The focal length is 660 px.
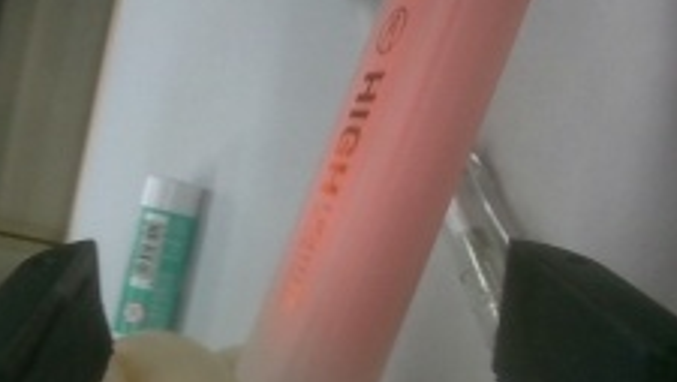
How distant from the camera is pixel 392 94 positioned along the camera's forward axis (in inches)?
3.71

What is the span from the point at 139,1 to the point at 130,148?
115 millimetres

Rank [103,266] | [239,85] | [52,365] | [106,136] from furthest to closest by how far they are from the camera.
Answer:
[106,136]
[103,266]
[239,85]
[52,365]

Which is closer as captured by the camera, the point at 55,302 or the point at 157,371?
the point at 55,302

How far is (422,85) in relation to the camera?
0.09 metres

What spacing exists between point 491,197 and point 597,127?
0.090 ft

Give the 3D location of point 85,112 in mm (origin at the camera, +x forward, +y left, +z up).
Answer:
(1583, 633, 198)

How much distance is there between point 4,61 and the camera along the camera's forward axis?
4.889ft

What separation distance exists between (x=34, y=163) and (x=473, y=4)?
5.195 ft

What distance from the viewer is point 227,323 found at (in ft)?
0.81

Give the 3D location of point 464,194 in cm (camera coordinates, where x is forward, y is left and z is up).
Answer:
(16.5, -3.0, -0.1)

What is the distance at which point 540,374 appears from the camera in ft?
0.31

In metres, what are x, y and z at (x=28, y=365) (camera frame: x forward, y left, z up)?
(0.064, 0.033, -0.019)

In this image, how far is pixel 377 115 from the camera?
95mm

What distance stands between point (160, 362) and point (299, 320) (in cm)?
7.4

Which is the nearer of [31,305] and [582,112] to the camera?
[31,305]

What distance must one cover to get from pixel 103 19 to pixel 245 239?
5.151 feet

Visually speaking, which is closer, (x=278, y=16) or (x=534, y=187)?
(x=534, y=187)

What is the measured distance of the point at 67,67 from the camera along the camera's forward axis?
1.57 m

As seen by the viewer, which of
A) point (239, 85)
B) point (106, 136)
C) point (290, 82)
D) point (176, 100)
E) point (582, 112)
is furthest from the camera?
point (106, 136)

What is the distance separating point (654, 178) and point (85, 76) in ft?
5.39

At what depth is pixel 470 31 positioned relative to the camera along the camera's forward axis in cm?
9.2

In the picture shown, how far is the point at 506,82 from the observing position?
16.8 centimetres
